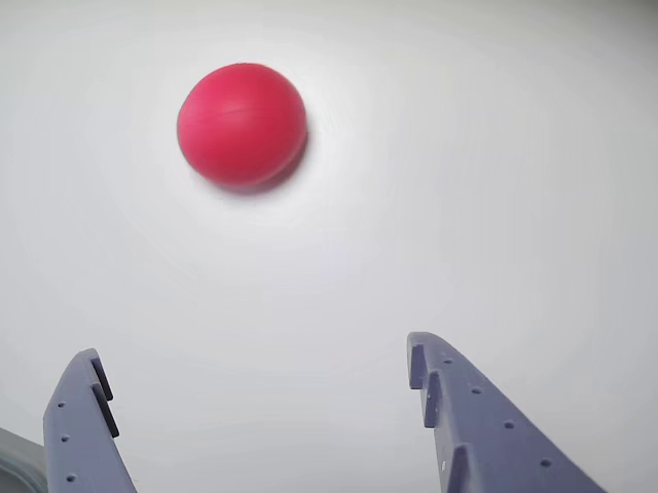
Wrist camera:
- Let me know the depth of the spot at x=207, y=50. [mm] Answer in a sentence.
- The spot at x=207, y=50 has a depth from the camera of 284 millimetres.
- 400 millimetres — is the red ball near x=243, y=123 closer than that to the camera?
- Yes.
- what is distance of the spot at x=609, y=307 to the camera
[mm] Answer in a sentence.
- In camera coordinates, the spot at x=609, y=307 has a depth of 280 millimetres.
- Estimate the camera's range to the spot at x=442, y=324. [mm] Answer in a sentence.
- The distance from the camera to the spot at x=442, y=324 is 276 millimetres.
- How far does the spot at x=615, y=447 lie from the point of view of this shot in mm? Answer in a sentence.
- From the viewpoint of this photo, the spot at x=615, y=447 is 275 millimetres away.
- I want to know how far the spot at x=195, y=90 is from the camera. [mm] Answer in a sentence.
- The camera is separated from the spot at x=195, y=90 by 229 millimetres.
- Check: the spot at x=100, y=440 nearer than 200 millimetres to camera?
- Yes.
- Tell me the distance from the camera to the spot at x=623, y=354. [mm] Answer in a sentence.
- The depth of the spot at x=623, y=354 is 278 millimetres.
